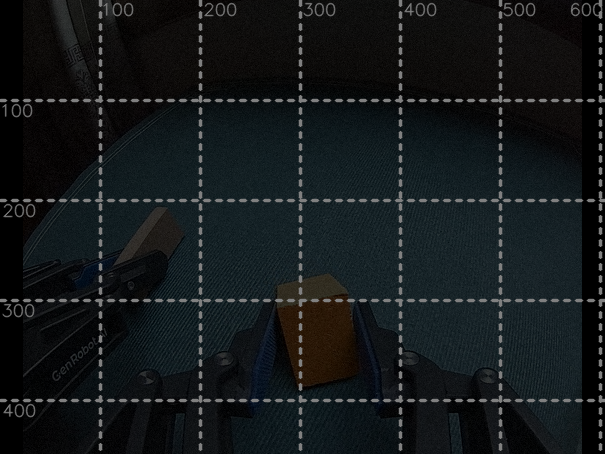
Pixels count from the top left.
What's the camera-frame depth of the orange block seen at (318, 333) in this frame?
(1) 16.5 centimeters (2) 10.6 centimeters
2
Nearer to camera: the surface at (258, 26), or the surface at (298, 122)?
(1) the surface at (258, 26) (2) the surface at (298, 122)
2
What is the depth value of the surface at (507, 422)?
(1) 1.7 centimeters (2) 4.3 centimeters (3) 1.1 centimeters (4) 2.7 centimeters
2
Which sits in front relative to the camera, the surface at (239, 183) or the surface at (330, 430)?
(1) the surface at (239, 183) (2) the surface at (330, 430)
2
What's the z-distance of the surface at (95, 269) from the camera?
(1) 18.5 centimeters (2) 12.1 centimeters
2
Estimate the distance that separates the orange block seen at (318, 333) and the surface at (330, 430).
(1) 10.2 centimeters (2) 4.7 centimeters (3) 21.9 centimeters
2
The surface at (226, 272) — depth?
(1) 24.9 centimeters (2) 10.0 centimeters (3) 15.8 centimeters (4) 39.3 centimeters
3
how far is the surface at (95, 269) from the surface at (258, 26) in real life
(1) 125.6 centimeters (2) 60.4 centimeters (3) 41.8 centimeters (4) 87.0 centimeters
3
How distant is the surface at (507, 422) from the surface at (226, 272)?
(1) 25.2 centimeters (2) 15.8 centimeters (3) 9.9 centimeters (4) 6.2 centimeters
2
